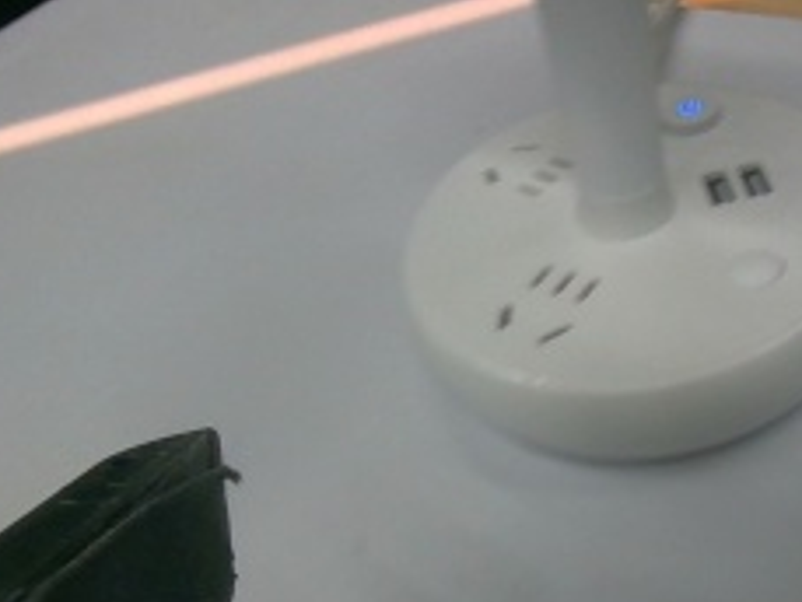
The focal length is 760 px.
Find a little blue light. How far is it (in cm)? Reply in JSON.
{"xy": [688, 110], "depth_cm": 20.3}
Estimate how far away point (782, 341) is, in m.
0.153
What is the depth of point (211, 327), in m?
0.242
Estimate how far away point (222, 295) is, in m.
0.252
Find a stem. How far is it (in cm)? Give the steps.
Location: (604, 103)
Edge pixels: (567, 121), (656, 103)
Size in pixels = √((656 − 567)² + (121 − 103)²) = 91 px
True size ≈ 1.9 cm
Depth = focal length × true size ÷ size in pixels = 760 × 1.9 ÷ 91 = 15.9 cm
